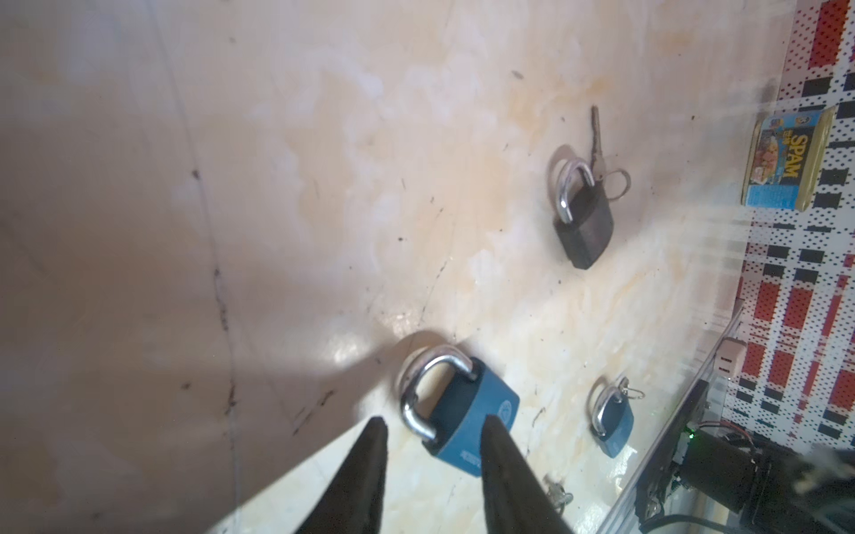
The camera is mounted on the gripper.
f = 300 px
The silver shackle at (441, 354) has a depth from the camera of 11.2 cm.
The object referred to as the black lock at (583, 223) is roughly 4.9 cm long.
